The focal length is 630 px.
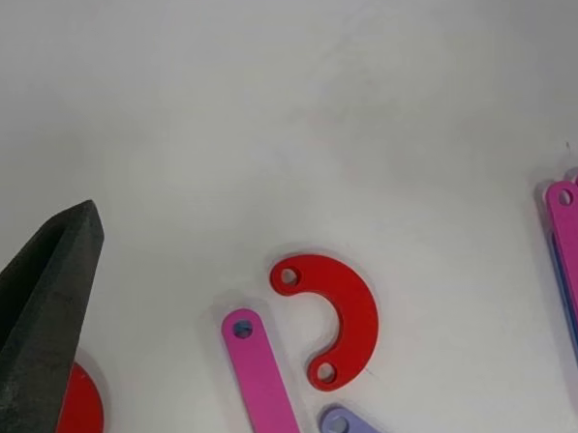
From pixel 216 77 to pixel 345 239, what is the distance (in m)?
0.107

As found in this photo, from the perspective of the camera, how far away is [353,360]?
0.304 meters

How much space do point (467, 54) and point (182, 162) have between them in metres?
0.170

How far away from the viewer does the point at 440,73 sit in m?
0.348

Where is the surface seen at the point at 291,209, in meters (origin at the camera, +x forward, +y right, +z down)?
(0.321, 0.002, -0.003)

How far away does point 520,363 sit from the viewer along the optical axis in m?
0.322

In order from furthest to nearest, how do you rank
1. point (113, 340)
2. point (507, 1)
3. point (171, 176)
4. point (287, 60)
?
point (507, 1) → point (287, 60) → point (171, 176) → point (113, 340)

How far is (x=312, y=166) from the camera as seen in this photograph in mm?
327

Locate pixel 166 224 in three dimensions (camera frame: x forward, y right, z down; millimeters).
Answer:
(310, -61, 4)

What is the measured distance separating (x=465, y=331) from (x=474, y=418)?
45 mm

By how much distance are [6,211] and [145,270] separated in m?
0.072

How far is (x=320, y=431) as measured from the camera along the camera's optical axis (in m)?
0.298

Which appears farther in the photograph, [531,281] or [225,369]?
[531,281]

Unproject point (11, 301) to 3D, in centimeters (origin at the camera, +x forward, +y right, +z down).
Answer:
(9.6, -4.3, 1.3)

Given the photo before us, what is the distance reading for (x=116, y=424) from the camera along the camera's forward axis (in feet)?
0.944

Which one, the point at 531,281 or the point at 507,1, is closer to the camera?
the point at 531,281

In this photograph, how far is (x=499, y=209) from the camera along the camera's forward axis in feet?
1.105

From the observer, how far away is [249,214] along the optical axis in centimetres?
31.7

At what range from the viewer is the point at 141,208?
0.310m

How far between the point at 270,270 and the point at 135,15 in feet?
0.492

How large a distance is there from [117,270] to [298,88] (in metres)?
0.132

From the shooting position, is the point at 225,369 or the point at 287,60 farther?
the point at 287,60

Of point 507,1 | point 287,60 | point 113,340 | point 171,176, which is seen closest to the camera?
point 113,340
